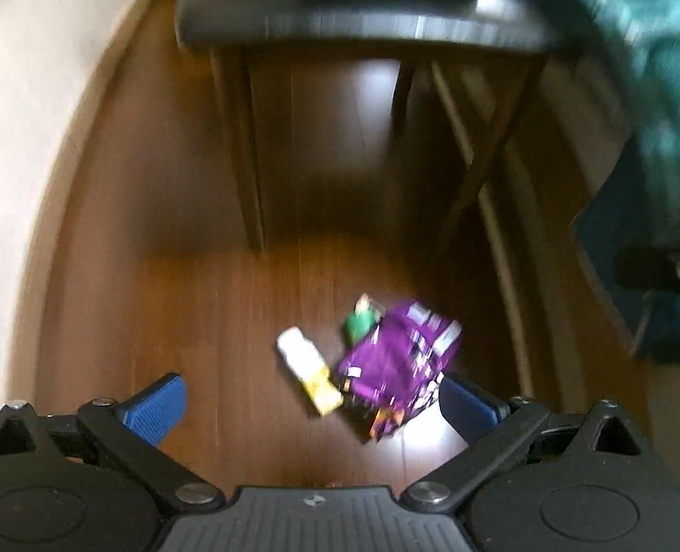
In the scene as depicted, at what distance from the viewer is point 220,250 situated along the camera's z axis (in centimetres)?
68.5

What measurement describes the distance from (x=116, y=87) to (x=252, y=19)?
2.741ft

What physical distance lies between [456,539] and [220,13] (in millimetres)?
366

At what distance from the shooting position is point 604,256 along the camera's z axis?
404 mm

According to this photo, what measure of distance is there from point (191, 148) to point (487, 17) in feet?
2.159

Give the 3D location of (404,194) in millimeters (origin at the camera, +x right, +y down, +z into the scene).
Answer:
(128, -159, 761)

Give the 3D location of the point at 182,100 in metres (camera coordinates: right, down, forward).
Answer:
(-0.373, -0.427, 0.832)

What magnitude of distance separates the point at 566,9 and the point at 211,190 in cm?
67.7

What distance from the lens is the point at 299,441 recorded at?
570 millimetres

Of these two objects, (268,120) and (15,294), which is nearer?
(15,294)

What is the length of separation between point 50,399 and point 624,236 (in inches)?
35.58

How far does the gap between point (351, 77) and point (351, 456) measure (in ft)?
2.750

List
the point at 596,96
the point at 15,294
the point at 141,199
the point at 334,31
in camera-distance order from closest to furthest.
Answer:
1. the point at 334,31
2. the point at 596,96
3. the point at 15,294
4. the point at 141,199

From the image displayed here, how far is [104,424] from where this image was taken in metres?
0.074

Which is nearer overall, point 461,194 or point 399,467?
point 399,467

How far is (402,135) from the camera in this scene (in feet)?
2.709

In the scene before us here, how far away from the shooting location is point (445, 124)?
0.854 meters

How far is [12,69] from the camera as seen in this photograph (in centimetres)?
43.3

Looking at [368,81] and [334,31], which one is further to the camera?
[368,81]

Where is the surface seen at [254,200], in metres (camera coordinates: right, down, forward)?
(-0.126, -0.112, 0.566)

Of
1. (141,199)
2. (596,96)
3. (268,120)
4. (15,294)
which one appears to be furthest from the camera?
(268,120)

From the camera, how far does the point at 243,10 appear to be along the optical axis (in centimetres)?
27.5

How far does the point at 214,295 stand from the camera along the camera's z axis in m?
0.651
